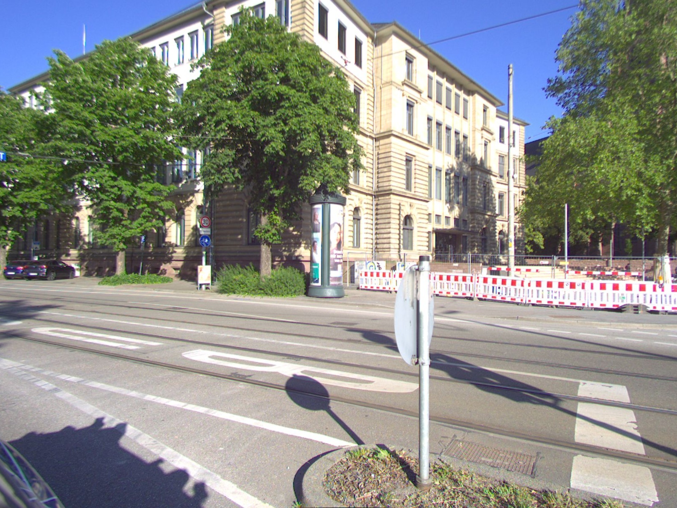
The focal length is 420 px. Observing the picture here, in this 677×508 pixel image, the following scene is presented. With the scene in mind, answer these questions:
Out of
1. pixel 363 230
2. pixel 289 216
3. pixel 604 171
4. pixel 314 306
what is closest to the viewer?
pixel 314 306

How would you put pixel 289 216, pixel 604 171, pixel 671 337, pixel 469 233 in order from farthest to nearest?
pixel 469 233 → pixel 604 171 → pixel 289 216 → pixel 671 337

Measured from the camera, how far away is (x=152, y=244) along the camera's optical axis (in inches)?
1332

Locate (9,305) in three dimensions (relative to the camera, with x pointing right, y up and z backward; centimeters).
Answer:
(-1148, -173, -1504)

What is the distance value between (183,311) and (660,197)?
31.2 m

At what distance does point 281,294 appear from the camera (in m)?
18.5

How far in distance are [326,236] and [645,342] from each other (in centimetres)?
1222

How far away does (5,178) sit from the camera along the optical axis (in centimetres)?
3182

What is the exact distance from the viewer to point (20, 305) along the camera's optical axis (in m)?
15.0

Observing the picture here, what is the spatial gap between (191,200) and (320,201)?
55.3ft

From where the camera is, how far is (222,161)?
16.4 metres

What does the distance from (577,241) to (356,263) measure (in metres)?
60.8

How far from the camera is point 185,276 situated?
103ft

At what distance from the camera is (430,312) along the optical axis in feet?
46.3

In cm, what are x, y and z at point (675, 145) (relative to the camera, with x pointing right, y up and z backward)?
(1969, 617, -2414)

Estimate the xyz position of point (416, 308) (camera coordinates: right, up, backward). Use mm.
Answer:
(2794, -1904, -15063)

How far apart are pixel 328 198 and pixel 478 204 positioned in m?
30.0

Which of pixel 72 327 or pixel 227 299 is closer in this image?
pixel 72 327

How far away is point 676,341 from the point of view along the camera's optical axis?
8457 mm

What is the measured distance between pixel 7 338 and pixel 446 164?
123ft

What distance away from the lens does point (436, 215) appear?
38.8 m

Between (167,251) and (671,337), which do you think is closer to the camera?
(671,337)

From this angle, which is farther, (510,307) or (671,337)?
(510,307)
